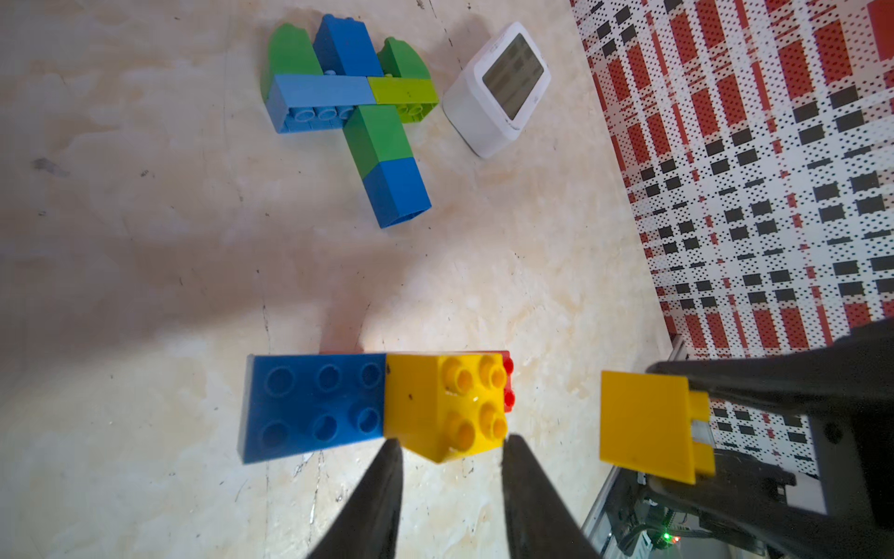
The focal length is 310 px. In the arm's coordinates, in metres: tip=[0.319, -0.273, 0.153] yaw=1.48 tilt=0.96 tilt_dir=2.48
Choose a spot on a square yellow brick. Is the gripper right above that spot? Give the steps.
Square yellow brick: at (445, 418)
Spot straight below the gripper: (443, 451)
Offset right in the image ~ 0.001 m
Offset up in the image ~ 0.009 m
Image right, in the arm's axes = (cos(yaw), sin(yaw)) = (cos(1.48), sin(1.48)) = (0.091, 0.996)
Image up, in the arm's axes = (-sin(yaw), cos(yaw)) = (-0.996, 0.091)
Move = offset right * image right + offset up * image up = 0.001 * (0.091, 0.996) + 0.009 * (-0.996, 0.091) = (-0.009, 0.002) m
Goal = tip + move = (0.319, -0.273) + (-0.009, 0.002) = (0.310, -0.271) m
Distance to move = sqrt((-0.009)**2 + 0.002**2) = 0.009 m
Lined up (within 0.02 m)? 0.009 < 0.02, so yes
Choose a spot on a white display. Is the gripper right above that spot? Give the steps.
White display: at (495, 94)
Spot straight below the gripper: (443, 451)
Offset right in the image ~ 0.112 m
Offset up in the image ~ 0.257 m
Image right, in the arm's axes = (cos(yaw), sin(yaw)) = (cos(1.48), sin(1.48)) = (0.091, 0.996)
Image up, in the arm's axes = (-sin(yaw), cos(yaw)) = (-0.996, 0.091)
Move = offset right * image right + offset up * image up = 0.112 * (0.091, 0.996) + 0.257 * (-0.996, 0.091) = (-0.246, 0.135) m
Goal = tip + move = (0.319, -0.273) + (-0.246, 0.135) = (0.073, -0.138) m
Distance to move = sqrt((-0.246)**2 + 0.135**2) = 0.281 m
Lined up (within 0.02 m)? 0.281 >= 0.02, so no
